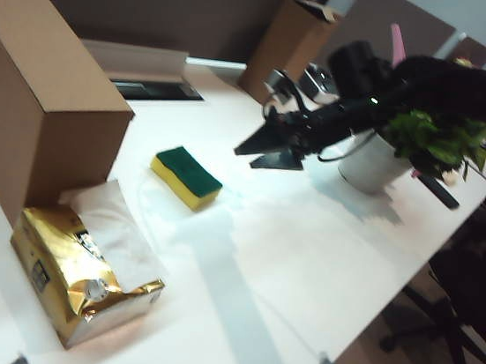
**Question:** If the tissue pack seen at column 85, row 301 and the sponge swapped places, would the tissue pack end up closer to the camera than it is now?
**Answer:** no

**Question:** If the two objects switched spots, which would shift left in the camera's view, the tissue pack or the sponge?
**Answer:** the sponge

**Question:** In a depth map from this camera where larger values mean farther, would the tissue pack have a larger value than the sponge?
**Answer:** no

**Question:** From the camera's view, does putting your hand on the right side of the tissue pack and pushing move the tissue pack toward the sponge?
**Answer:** no

